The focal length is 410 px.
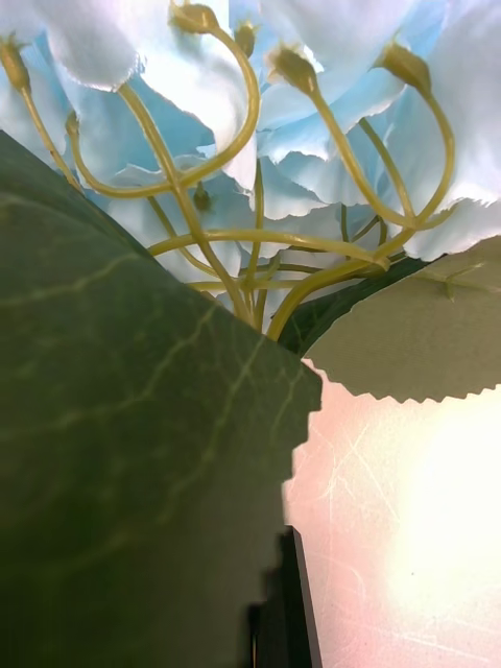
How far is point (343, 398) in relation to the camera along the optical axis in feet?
0.430

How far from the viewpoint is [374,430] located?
0.428ft

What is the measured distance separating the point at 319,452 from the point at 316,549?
0.029 m

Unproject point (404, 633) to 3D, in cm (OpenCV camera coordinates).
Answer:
(4.7, 8.8, 12.0)

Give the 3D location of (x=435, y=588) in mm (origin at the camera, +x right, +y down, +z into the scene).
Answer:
(58, 77, 123)

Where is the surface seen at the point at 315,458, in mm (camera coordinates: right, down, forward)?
(22, 39, 130)

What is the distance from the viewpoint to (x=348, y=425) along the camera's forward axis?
5.16 inches

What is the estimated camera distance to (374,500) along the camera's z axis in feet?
0.416

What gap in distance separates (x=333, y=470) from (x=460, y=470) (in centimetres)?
4.0

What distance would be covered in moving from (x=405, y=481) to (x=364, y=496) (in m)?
0.014

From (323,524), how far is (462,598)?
47 millimetres

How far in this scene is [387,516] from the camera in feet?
0.414

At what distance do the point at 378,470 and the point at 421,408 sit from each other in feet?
0.079

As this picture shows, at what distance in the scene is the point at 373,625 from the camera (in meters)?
0.120

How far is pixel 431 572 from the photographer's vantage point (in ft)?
0.405

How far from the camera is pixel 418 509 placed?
0.415 ft

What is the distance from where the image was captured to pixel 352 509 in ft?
0.415

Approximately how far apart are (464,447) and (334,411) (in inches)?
1.68
